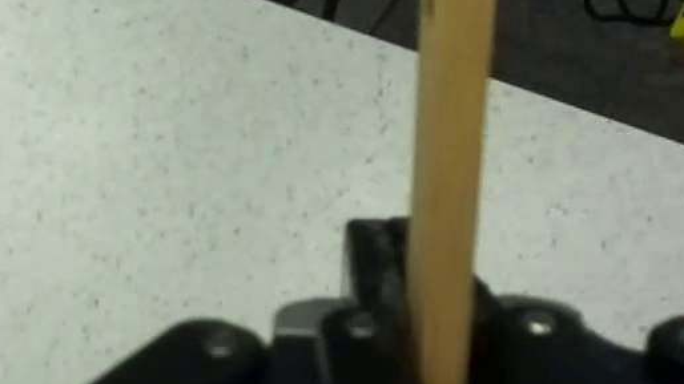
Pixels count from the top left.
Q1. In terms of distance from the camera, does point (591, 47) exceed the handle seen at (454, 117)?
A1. Yes

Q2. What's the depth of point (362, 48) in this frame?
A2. 13.2 in

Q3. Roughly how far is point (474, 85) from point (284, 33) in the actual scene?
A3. 8.6 in

